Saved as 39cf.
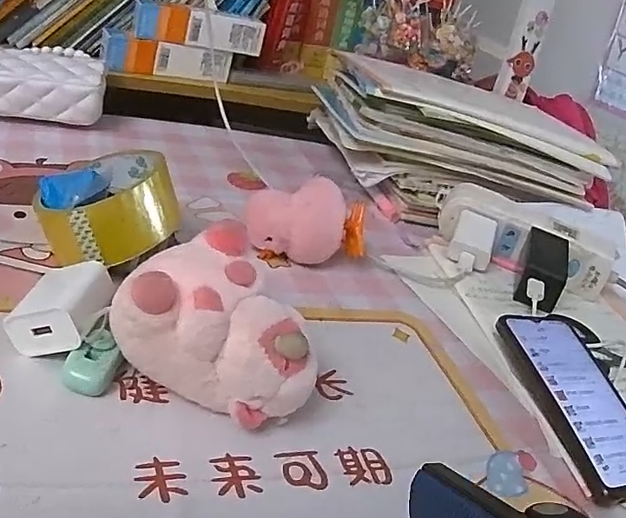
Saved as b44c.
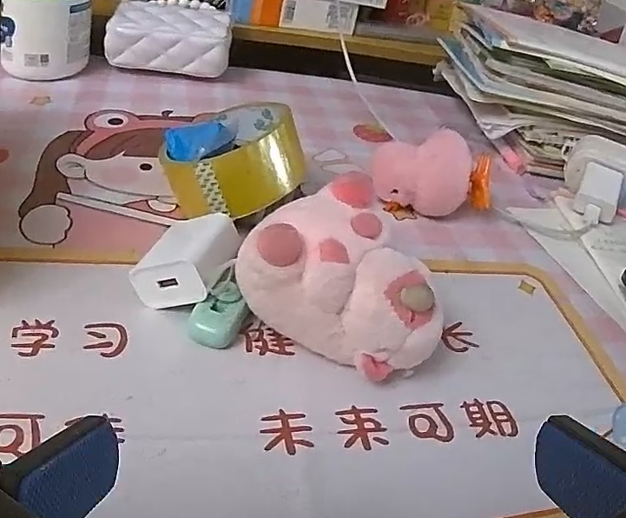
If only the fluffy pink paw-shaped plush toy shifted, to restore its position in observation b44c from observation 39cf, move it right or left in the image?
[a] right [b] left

a

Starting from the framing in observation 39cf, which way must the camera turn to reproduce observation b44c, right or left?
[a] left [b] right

a

